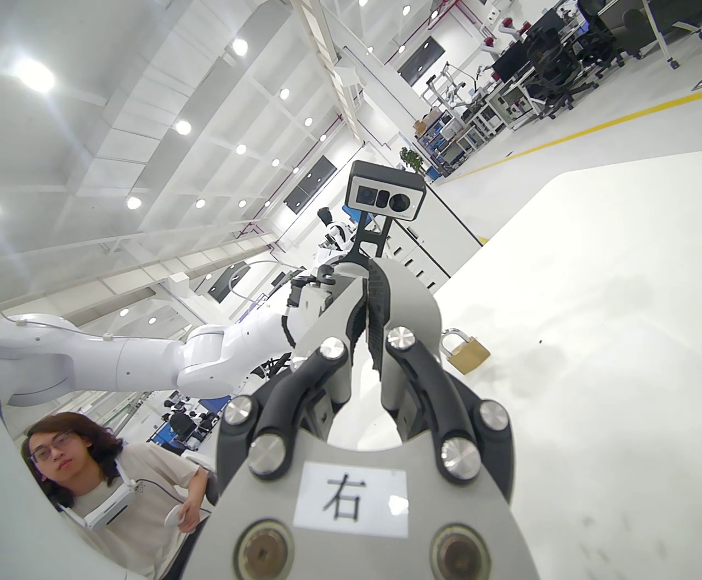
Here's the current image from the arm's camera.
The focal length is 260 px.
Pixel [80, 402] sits 4.42m from the camera.
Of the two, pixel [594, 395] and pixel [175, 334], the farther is pixel [175, 334].
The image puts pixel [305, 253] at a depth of 6.96m.
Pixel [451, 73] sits 5.56m from the camera.
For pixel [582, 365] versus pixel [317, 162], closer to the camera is pixel [582, 365].
